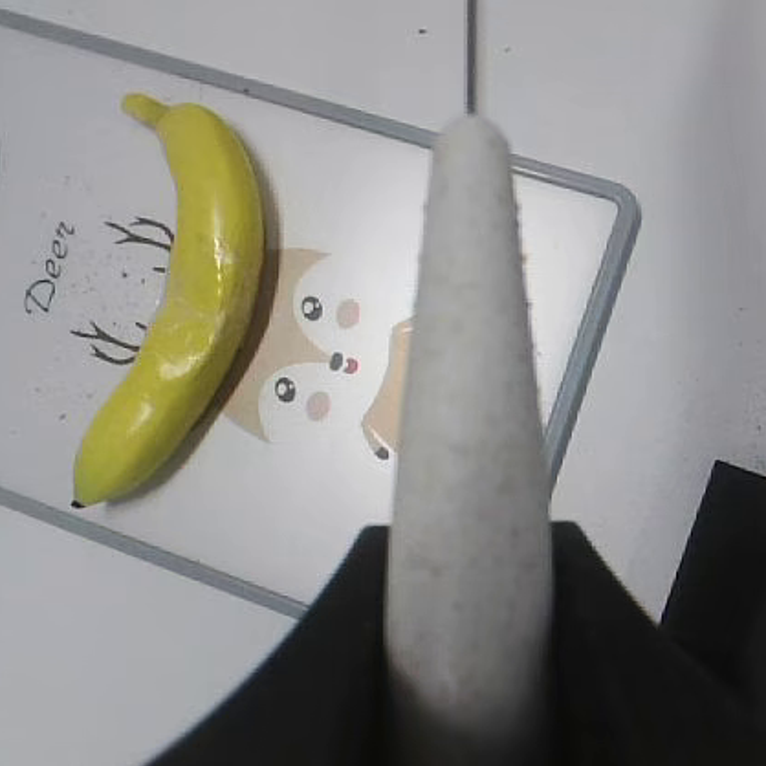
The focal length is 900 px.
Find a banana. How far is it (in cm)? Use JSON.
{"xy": [142, 422], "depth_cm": 38.8}
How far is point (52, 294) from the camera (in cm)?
43.1
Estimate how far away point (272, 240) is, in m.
0.410
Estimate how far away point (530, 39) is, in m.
0.395
